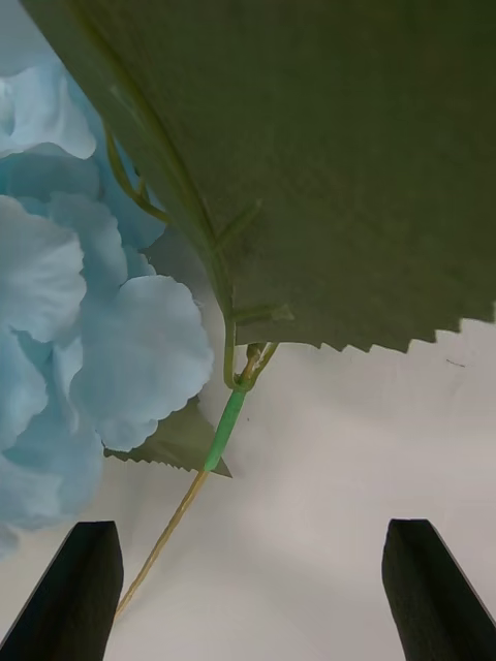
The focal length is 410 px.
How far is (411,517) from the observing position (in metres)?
0.157

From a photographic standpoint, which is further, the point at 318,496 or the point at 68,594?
the point at 318,496

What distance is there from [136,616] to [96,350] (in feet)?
0.506

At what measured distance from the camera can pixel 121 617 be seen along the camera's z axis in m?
0.187

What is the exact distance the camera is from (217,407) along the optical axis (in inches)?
6.20

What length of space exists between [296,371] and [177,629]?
0.137 metres

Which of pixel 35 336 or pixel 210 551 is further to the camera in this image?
pixel 210 551

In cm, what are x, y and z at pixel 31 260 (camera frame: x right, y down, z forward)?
(-3.9, -1.3, 7.4)

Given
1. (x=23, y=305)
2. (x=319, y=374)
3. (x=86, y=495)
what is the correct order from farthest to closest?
(x=319, y=374)
(x=86, y=495)
(x=23, y=305)

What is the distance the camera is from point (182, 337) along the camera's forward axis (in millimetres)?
106

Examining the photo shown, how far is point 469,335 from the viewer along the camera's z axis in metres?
0.139

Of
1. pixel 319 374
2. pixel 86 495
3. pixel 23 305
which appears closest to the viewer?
pixel 23 305

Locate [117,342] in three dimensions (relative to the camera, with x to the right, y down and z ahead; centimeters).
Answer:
(-3.2, 0.3, 10.2)

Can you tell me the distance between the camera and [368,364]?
14.6 cm

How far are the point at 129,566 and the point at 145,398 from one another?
120 millimetres

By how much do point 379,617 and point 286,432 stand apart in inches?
3.59

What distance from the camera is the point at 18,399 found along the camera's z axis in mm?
78

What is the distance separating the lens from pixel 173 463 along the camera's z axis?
16.4 cm

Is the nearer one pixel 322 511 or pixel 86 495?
pixel 86 495

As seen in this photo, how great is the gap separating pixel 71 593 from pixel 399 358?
11.9cm

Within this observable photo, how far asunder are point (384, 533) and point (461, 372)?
0.233 ft

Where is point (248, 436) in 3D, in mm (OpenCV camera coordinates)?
(2, 41, 158)

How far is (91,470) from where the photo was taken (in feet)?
0.326
